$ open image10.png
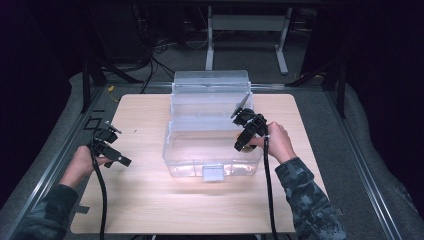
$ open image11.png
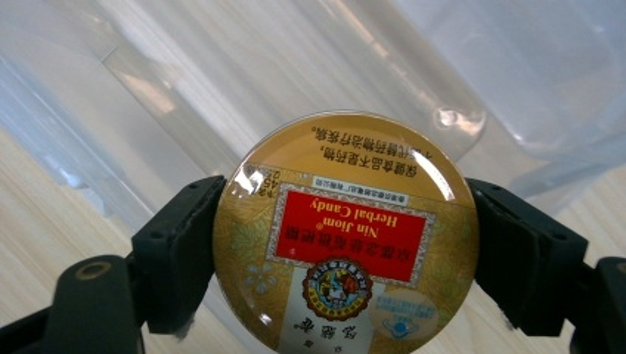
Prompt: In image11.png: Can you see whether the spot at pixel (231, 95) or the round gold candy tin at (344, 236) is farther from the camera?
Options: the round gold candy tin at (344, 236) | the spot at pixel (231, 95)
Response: the spot at pixel (231, 95)

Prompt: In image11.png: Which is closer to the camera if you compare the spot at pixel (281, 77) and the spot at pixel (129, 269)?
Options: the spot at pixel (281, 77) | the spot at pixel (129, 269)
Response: the spot at pixel (129, 269)

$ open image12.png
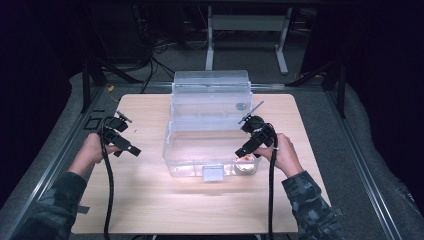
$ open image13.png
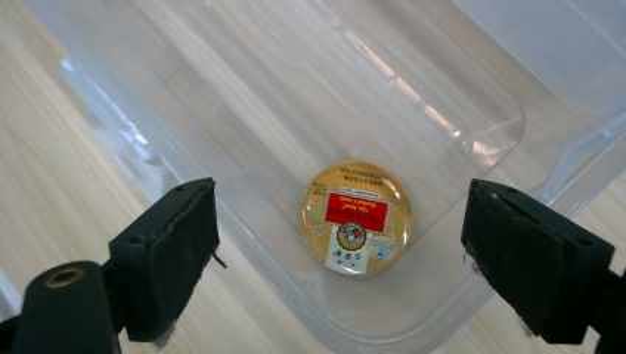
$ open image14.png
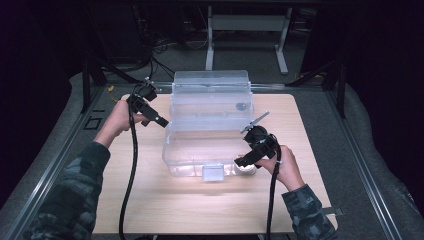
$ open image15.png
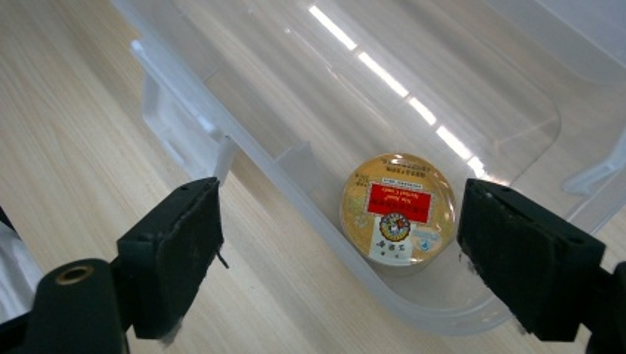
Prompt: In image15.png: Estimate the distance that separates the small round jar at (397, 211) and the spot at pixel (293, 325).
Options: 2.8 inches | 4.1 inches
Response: 4.1 inches

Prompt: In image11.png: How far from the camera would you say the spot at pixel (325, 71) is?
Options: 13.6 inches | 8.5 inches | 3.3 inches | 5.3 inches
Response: 8.5 inches

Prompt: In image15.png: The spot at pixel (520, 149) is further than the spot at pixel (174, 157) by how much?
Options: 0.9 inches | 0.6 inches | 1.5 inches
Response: 1.5 inches

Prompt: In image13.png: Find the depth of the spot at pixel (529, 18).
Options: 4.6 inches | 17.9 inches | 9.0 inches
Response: 9.0 inches

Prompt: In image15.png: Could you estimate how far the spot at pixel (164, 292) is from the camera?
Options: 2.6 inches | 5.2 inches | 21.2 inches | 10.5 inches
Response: 2.6 inches

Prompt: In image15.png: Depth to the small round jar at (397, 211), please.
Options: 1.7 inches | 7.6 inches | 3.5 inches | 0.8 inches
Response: 7.6 inches

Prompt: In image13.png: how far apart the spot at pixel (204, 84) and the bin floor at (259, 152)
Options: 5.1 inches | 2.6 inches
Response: 2.6 inches

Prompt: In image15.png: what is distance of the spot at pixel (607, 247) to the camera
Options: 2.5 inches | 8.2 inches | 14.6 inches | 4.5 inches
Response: 8.2 inches

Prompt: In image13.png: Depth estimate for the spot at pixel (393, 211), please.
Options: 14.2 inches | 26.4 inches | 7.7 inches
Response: 7.7 inches

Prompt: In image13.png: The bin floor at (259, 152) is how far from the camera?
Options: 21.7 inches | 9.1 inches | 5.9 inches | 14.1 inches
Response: 9.1 inches

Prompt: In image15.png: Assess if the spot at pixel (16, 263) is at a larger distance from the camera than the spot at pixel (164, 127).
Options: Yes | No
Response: Yes

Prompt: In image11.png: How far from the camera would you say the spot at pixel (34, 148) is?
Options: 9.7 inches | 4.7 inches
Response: 4.7 inches

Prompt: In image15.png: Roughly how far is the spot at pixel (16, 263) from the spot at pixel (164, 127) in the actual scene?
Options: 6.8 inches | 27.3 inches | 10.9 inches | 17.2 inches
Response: 6.8 inches

